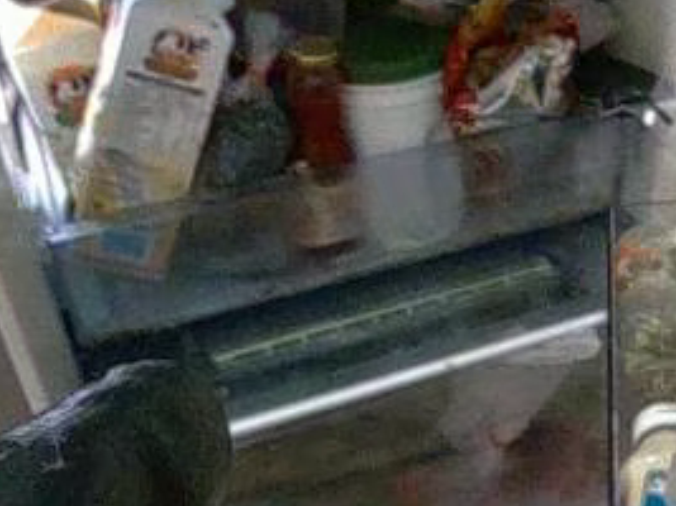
depth to pixel 484,34 (mm)	814
depth at pixel 550,312 (mm)	811
pixel 603,110 distance from lens (mm)	807
pixel 132,26 depth value (mm)	714
estimated 3D distance, pixel 603,110 to pixel 132,26 (mm)	351
range to pixel 165,84 (mm)	733
distance from camera to pixel 363,74 (mm)	792
depth reading for pixel 51,1 (mm)	741
